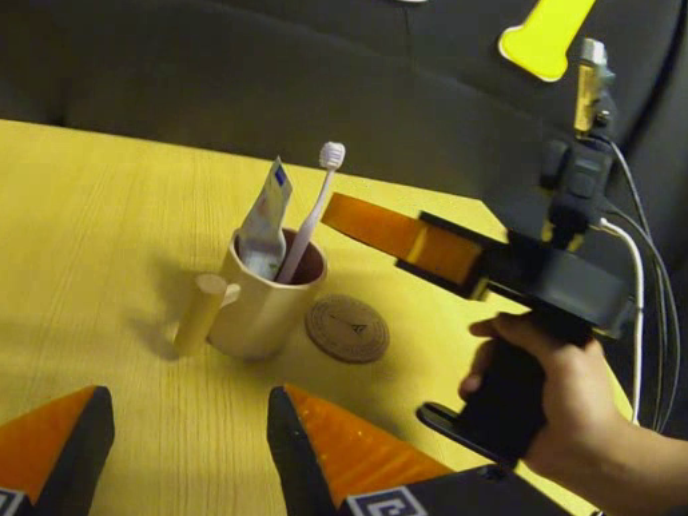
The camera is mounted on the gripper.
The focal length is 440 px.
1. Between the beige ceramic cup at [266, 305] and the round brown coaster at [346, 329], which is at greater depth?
round brown coaster
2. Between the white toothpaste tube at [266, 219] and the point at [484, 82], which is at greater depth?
point at [484, 82]
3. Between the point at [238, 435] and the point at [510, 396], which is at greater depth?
point at [238, 435]
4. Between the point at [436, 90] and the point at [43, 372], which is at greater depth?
point at [436, 90]
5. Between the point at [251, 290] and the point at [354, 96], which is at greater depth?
point at [354, 96]
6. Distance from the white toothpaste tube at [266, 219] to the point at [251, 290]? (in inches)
2.2
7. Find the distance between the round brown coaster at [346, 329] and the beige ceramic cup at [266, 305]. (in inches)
5.4
